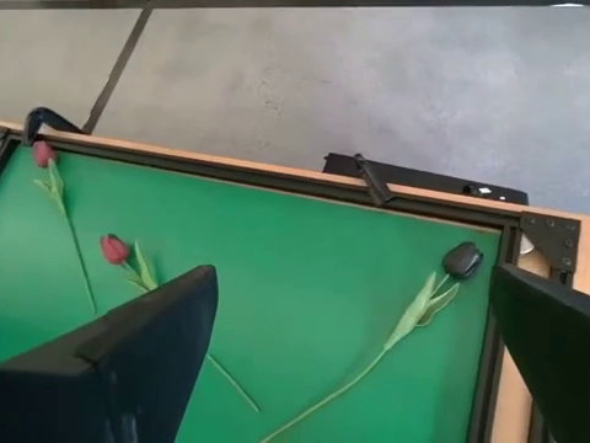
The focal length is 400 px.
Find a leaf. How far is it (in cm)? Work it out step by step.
Location: (407, 321)
Edges: (391, 347), (434, 279)
Apparent size = √((434 - 391)² + (347 - 279)²) = 80 px
Actual size ≈ 9.0 cm
Distance from the camera = focal length × actual size / apparent size = 400 × 9.0 / 80 = 45.0 cm
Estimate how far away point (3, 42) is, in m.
2.393
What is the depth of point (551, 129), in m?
1.343
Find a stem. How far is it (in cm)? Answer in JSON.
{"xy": [333, 395], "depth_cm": 45.2}
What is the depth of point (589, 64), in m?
1.383
